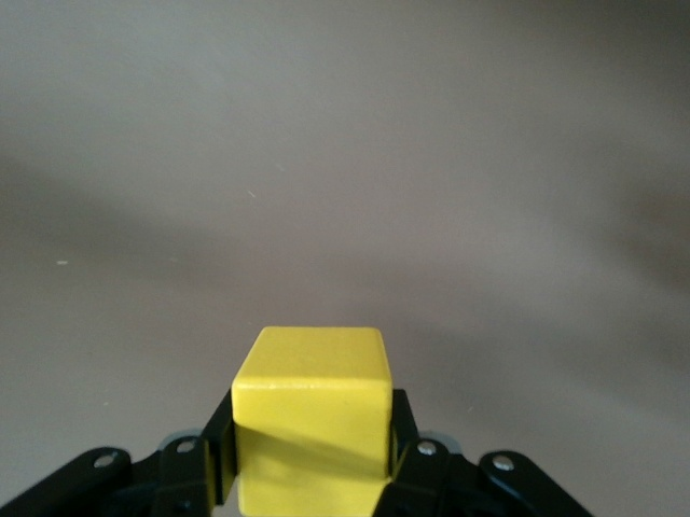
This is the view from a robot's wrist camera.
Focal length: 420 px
What's the z-distance of the point at (130, 411) from the camera (inches)? -> 16.5 inches.
How far back from the lens is the point at (178, 235) (inches)? -> 14.8 inches.
Please report the distance between the lens and the yellow block. Use inches. -> 5.1 inches.
